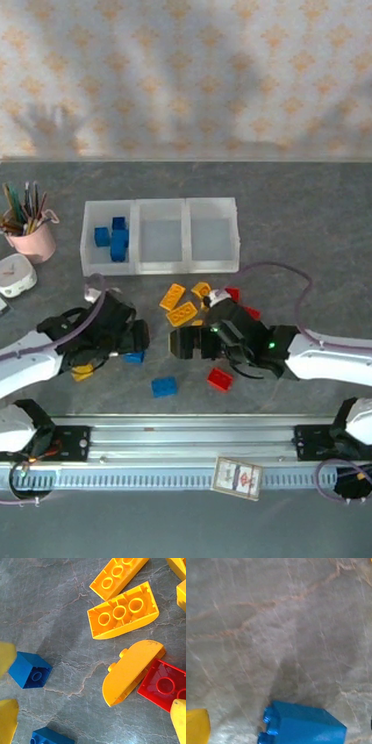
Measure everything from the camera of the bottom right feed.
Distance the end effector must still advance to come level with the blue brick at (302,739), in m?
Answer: 0.009
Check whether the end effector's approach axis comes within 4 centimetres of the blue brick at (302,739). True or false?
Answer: true
